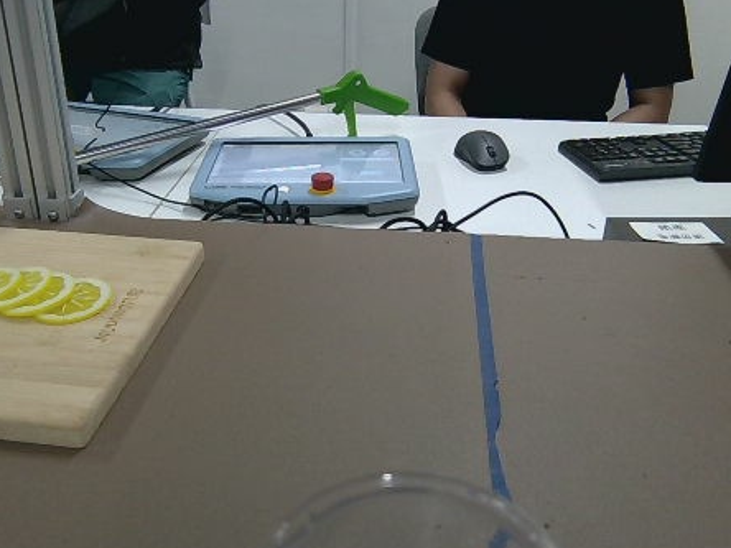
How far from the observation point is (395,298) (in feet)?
1.959

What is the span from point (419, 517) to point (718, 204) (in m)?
0.805

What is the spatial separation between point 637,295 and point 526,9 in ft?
3.457

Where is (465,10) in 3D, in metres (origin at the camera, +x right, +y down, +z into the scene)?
(0.203, -0.538, 1.540)

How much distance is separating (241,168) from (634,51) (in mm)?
901

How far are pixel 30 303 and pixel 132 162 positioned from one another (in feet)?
1.819

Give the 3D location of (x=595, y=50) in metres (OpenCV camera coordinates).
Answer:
(0.457, -0.447, 1.516)

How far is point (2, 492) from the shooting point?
409 mm

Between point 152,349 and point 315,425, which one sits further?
point 152,349

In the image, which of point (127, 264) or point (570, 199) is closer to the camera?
point (127, 264)

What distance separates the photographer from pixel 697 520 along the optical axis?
1.342ft

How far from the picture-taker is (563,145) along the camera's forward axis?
119.6cm

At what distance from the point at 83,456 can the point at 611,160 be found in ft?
2.969

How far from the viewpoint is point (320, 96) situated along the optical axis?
44.90 inches

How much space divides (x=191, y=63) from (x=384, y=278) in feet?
4.197

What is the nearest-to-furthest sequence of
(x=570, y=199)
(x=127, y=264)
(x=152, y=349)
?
1. (x=152, y=349)
2. (x=127, y=264)
3. (x=570, y=199)

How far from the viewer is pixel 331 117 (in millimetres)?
1289

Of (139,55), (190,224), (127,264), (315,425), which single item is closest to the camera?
(315,425)

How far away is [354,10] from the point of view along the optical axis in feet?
8.066

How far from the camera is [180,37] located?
5.487 ft

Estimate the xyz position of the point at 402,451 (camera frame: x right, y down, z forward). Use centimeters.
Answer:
(2.1, 10.3, 44.8)

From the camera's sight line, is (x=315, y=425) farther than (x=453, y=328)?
No

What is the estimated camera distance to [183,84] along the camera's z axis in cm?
170.3
